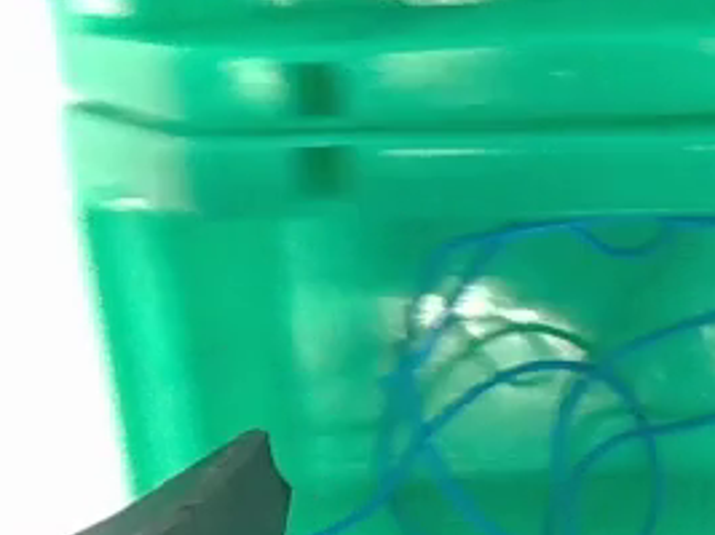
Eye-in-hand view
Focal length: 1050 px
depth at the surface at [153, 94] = 14 centimeters
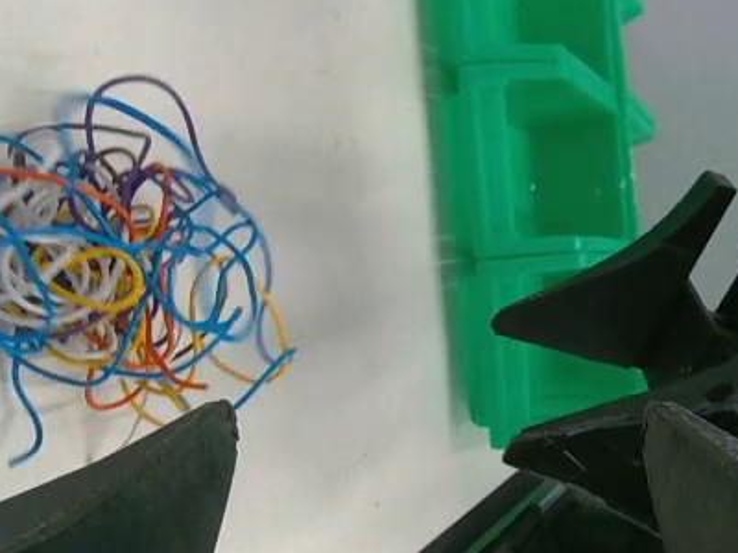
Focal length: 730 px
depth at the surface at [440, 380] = 45 centimeters
